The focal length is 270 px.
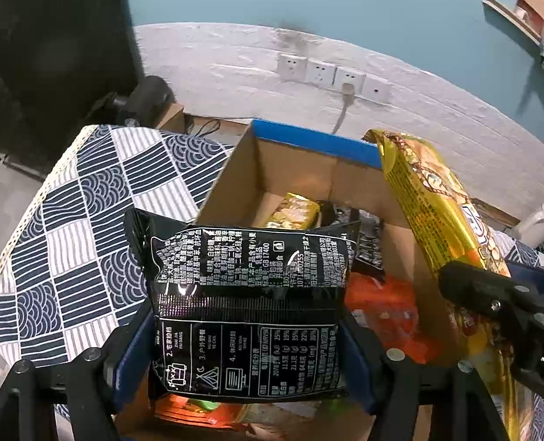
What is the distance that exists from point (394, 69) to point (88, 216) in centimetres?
79.9

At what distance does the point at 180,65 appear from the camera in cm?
76.0

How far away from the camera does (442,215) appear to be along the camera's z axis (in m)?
0.111

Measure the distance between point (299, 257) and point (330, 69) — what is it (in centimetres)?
75.2

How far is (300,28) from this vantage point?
59.1 centimetres

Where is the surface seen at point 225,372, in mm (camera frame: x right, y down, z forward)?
(-16, 56, 86)

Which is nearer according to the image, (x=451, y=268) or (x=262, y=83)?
(x=451, y=268)

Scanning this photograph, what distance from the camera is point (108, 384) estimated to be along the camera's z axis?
0.056m

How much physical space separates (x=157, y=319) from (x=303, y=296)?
5.5cm

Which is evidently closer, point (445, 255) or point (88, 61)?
point (445, 255)

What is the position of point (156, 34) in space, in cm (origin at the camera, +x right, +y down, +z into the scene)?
(-36.1, -62.9, 66.2)

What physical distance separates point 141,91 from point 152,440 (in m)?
0.928

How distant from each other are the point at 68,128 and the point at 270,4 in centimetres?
68.7

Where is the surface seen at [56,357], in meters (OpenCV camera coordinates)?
(-0.245, 0.159, 0.200)

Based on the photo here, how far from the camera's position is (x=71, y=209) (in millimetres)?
303

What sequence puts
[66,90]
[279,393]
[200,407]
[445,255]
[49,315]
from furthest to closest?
[66,90]
[49,315]
[200,407]
[445,255]
[279,393]

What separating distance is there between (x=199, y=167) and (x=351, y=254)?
0.300 m

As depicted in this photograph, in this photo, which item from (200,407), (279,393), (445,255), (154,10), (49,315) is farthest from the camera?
(154,10)

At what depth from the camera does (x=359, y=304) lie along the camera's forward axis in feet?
0.689

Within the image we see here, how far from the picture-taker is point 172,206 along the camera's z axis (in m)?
0.330

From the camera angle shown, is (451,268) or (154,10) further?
(154,10)

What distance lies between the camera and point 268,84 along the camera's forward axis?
77.4 centimetres

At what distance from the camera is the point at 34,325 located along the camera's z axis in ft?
0.691
